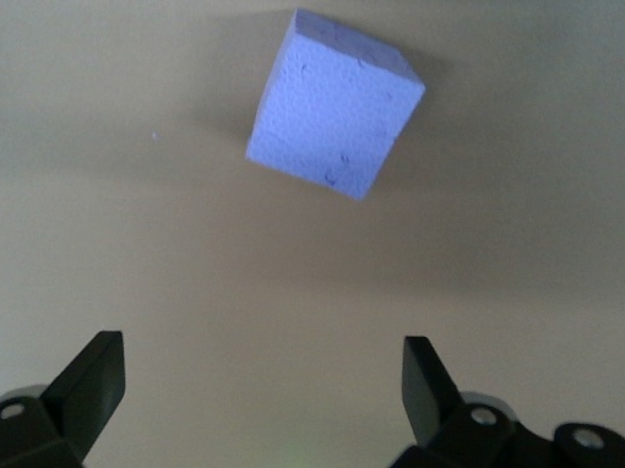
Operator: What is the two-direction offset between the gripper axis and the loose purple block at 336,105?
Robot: 1.1in right, 3.6in up
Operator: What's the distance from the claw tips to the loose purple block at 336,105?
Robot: 4.2in
